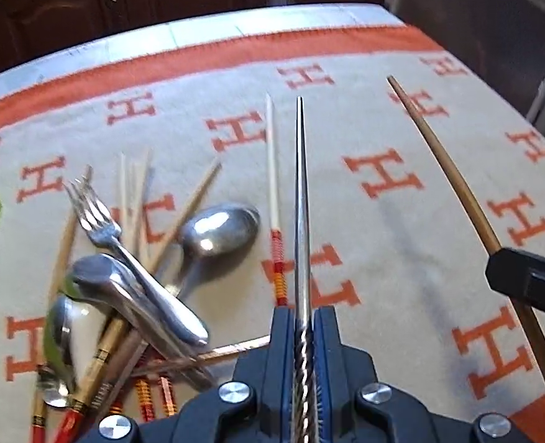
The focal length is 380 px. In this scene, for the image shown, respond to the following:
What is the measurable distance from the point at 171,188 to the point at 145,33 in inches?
12.69

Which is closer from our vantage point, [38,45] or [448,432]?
[448,432]

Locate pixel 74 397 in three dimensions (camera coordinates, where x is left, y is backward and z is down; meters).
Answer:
(0.099, -0.157, 0.086)

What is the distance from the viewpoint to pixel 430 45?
1.414ft

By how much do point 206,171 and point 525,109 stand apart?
66.7cm

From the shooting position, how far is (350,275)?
0.22 meters

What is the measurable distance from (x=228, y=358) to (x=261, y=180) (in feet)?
0.44

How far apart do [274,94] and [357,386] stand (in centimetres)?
30.4

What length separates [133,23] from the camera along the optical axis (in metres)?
0.82

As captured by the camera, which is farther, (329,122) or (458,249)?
(329,122)

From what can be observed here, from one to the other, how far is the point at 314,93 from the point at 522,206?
0.21m

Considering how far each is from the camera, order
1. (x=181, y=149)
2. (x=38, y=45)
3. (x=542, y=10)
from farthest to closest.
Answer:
1. (x=38, y=45)
2. (x=542, y=10)
3. (x=181, y=149)

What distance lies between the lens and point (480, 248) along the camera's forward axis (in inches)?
9.15

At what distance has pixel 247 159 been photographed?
28.8cm

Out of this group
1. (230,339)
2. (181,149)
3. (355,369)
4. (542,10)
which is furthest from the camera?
(542,10)

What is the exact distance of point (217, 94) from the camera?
1.133ft

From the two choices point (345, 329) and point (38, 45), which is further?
point (38, 45)

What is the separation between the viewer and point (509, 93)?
0.64m

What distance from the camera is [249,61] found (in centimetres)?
38.6

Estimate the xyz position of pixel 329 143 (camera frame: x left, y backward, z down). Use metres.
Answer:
(-0.045, -0.298, -0.062)

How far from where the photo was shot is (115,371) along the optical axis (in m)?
0.17

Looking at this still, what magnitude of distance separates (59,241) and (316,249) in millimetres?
179

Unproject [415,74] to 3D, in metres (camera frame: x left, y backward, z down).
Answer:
(-0.155, -0.377, -0.162)
